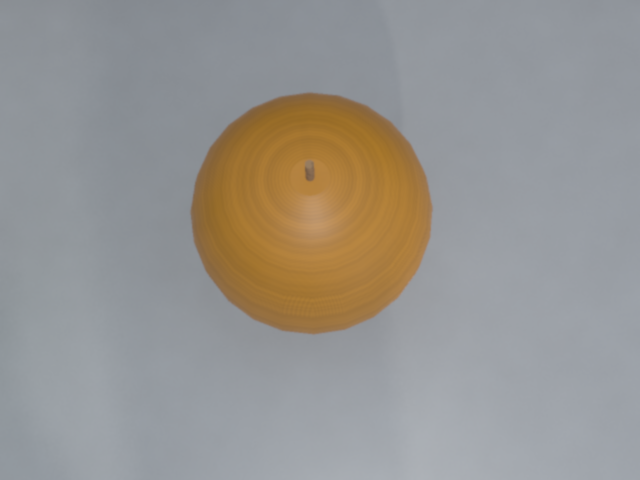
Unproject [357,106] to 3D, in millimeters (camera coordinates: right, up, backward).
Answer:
(11, 41, -235)

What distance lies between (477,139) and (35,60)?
0.175 m

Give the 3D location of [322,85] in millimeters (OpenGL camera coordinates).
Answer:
(1, 60, -301)

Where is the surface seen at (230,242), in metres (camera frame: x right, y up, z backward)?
(-0.026, -0.001, -0.222)

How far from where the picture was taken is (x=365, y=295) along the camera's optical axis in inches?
8.91

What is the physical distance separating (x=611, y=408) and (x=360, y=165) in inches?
5.14

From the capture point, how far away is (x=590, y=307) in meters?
0.279

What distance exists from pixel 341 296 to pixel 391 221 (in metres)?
0.026

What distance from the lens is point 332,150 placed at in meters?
0.220

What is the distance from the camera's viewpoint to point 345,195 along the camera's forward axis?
0.709 feet

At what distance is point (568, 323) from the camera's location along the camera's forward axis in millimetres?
277

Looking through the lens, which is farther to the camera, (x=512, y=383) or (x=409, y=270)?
(x=512, y=383)

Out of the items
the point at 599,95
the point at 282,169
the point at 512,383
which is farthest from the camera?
the point at 599,95

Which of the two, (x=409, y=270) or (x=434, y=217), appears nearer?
(x=409, y=270)

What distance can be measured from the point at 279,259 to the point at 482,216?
102mm

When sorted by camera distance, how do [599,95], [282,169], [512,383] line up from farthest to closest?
[599,95]
[512,383]
[282,169]

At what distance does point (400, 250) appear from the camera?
0.739 ft

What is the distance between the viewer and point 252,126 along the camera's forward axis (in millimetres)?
228

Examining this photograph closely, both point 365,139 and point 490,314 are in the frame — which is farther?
point 490,314

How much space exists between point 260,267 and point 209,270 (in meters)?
0.025

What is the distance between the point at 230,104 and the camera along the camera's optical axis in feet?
0.982

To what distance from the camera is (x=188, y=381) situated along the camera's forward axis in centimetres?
27.2

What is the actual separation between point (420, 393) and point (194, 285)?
0.090m
